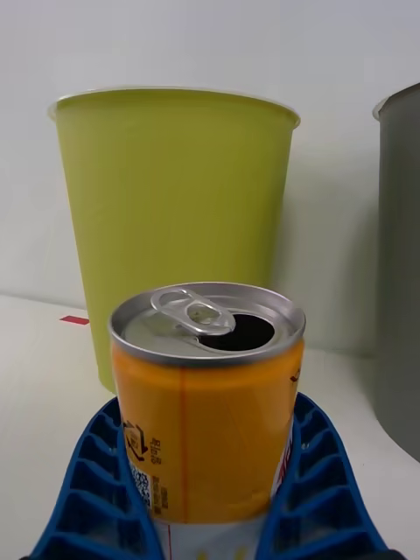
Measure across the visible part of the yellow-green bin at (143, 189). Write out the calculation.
Real size ≈ 16.5 cm
Opposite edges: (77, 245), (280, 207)
Apparent size = sqrt((280 - 77)^2 + (245 - 207)^2) = 207 px
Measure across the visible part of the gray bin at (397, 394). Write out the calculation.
Real size ≈ 23.0 cm
Opposite edges: (396, 94), (396, 442)
Apparent size = 442 - 94 = 348 px
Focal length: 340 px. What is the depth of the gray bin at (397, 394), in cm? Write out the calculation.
Distance = focal length * real size / apparent size = 340 * 23.0 / 348 = 22.5 cm
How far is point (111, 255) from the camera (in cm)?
24.7
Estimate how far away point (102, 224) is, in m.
0.239
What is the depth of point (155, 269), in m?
0.241
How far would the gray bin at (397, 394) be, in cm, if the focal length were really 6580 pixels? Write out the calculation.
Distance = focal length * real size / apparent size = 6580 * 23.0 / 348 = 434.9 cm
